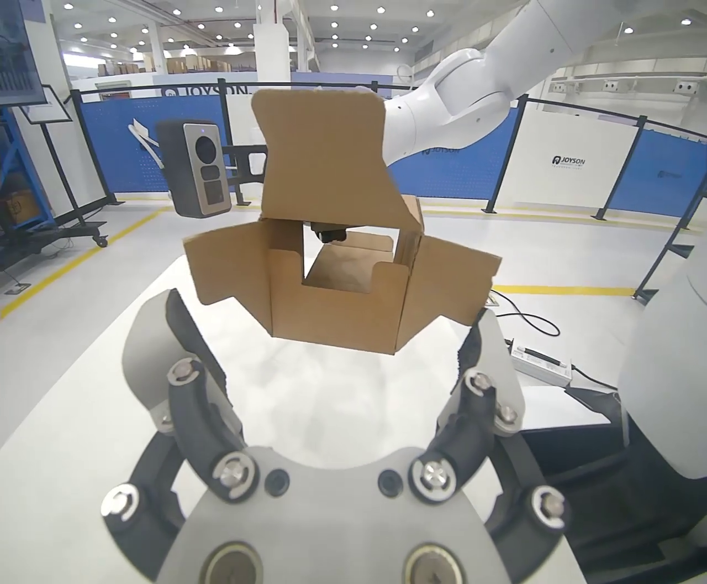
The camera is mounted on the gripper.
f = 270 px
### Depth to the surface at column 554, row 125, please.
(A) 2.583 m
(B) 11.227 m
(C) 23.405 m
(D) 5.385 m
(A) 2.583 m

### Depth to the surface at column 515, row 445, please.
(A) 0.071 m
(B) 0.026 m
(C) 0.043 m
(A) 0.071 m

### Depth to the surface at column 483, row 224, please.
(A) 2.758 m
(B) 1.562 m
(A) 2.758 m

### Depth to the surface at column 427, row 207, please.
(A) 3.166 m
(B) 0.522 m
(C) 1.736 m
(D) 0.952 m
(A) 3.166 m

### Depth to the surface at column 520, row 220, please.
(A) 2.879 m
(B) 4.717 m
(A) 2.879 m

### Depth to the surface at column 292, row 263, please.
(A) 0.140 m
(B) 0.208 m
(A) 0.140 m

